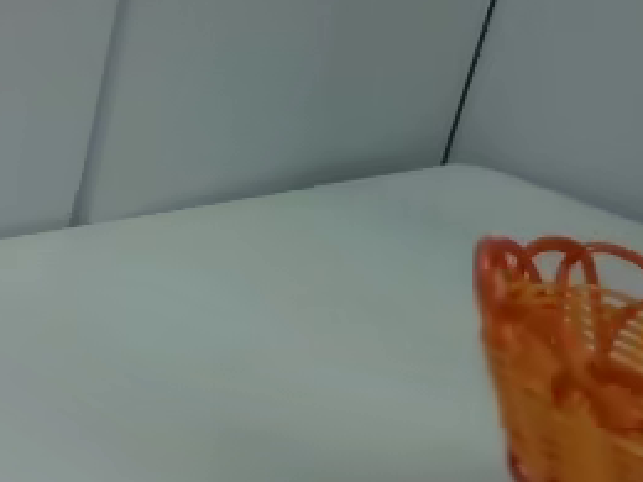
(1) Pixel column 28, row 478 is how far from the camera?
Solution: 44.3 cm
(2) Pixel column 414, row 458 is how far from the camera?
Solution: 53.6 cm
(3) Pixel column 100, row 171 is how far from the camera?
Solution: 67.8 cm
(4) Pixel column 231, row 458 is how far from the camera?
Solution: 49.4 cm
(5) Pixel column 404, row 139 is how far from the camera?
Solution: 92.9 cm
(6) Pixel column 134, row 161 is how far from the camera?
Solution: 69.8 cm
